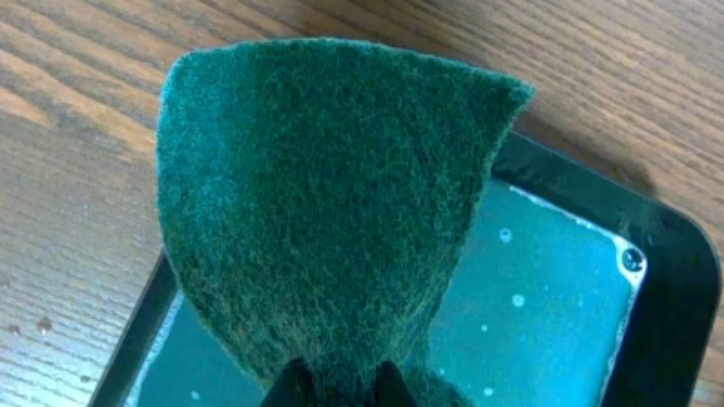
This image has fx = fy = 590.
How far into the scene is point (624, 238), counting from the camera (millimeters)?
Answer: 249 millimetres
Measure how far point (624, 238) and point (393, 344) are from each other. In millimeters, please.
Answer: 188 millimetres
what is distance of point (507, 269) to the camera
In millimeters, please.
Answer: 241 millimetres
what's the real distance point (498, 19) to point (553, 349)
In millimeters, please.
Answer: 140 millimetres
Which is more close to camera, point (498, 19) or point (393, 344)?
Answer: point (393, 344)
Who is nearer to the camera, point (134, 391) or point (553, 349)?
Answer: point (134, 391)
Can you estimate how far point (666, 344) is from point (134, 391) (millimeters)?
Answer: 197 millimetres
